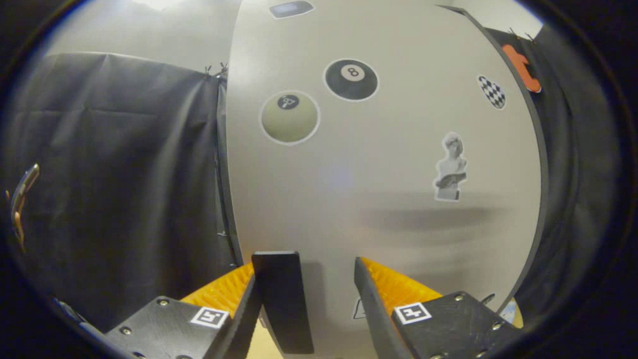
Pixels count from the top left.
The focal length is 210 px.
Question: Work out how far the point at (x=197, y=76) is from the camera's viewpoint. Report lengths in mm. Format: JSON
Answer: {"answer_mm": 862}

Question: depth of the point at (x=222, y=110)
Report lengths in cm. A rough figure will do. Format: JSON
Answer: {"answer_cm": 97}

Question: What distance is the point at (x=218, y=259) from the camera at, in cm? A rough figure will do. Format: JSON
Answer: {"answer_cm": 86}

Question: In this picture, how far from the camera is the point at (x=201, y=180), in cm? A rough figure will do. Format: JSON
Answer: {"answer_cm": 88}

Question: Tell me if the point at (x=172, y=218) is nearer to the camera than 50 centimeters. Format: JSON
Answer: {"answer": false}

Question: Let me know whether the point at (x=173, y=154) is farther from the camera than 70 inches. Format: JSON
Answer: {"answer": false}

